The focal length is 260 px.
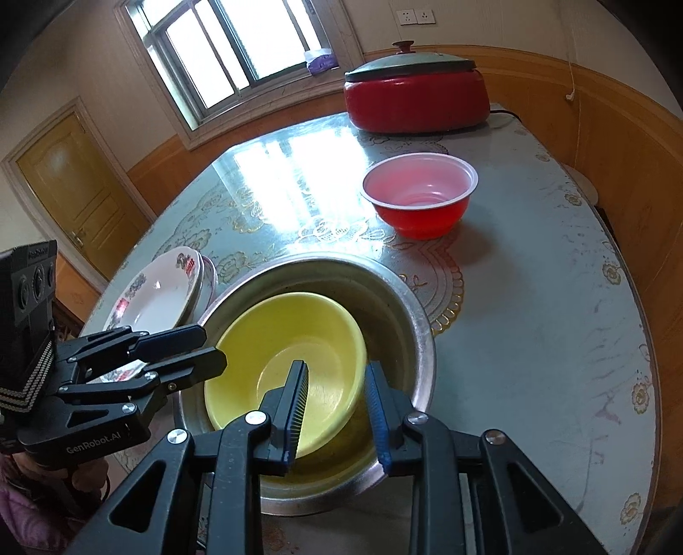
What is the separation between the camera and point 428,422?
0.246 feet

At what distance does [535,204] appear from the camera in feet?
0.749

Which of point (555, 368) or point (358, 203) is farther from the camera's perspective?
point (358, 203)

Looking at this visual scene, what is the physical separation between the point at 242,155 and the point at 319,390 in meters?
0.779

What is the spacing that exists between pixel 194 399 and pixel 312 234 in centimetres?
22.5

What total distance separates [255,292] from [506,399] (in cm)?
20.1

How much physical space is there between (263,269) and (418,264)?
0.448ft

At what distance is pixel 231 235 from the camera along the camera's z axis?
378 millimetres

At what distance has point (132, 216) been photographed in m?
2.009

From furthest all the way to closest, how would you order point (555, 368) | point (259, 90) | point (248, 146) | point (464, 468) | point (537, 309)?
1. point (259, 90)
2. point (248, 146)
3. point (537, 309)
4. point (555, 368)
5. point (464, 468)

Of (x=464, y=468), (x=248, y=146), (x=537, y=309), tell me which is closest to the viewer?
(x=464, y=468)

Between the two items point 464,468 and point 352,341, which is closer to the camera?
point 464,468

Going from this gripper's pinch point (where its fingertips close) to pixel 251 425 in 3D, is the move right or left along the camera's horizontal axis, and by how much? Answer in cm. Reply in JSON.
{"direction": "left", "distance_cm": 2.8}

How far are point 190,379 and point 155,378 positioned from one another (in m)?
0.022

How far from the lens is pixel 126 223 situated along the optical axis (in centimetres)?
196.0

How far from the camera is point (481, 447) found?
0.064 meters

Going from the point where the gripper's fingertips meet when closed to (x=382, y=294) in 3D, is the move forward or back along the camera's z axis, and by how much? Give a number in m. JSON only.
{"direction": "forward", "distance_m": 0.033}

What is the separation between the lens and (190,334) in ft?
0.549

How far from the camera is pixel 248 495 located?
48 mm

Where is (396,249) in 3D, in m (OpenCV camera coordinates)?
(0.060, -0.049, 0.252)

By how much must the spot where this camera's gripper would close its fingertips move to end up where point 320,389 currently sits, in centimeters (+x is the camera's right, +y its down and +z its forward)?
(-1.2, 2.7, 4.9)

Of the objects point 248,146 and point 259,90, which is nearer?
point 248,146

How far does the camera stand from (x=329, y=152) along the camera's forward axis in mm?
466

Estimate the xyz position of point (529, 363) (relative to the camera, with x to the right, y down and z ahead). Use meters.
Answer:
(0.137, 0.046, 0.146)

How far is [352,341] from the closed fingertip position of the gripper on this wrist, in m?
0.029

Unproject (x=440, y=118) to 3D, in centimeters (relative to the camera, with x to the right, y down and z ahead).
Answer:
(18.8, -32.4, 36.2)

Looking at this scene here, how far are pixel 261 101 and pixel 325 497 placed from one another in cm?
170.4
